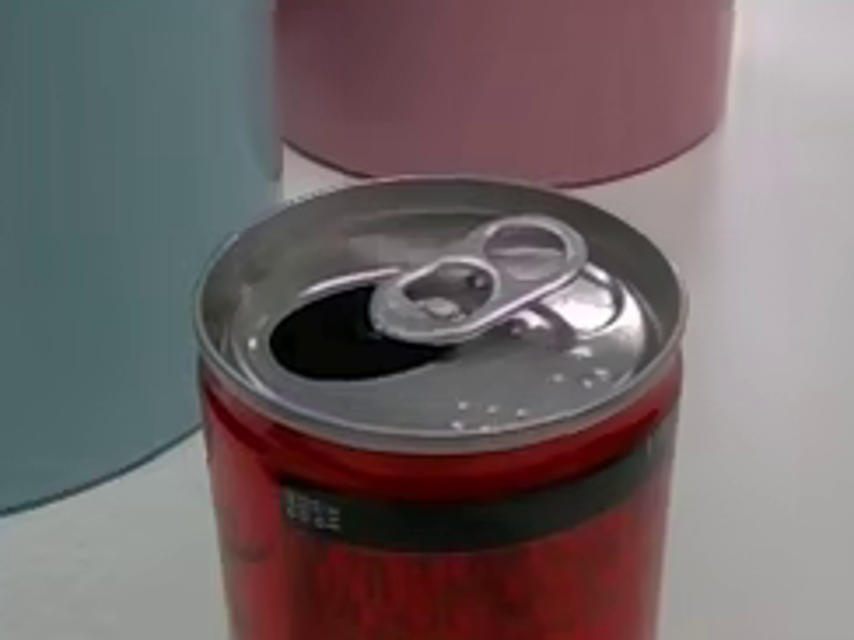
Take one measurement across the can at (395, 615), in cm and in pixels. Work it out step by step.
Actual size ~ 4.7 cm
Edges: (232, 615), (656, 615)
Size in pixels = 656 - 232 = 424 px
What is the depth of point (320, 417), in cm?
12.8
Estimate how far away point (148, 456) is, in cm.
28.6
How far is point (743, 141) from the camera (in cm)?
42.0
